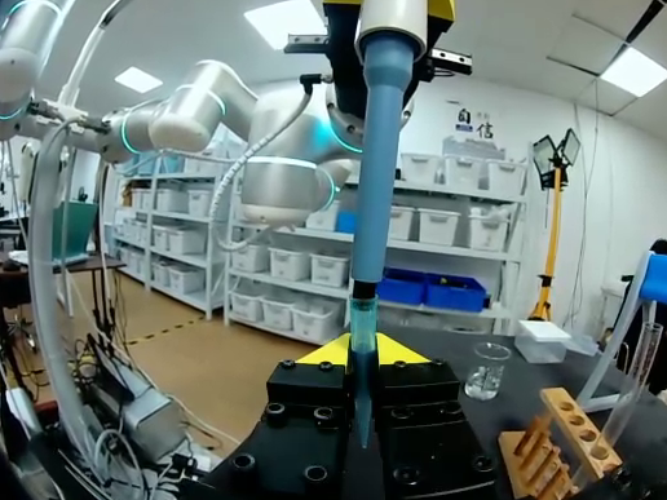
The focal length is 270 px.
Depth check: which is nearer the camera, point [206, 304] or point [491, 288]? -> point [491, 288]
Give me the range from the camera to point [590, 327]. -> roughly 1.69 m
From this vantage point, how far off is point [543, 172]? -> roughly 1.62 m
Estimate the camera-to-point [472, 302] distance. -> roughly 1.63 m
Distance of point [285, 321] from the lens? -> roughly 2.11 m
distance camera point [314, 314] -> roughly 2.03 m
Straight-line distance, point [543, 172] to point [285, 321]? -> roughly 2.40 m
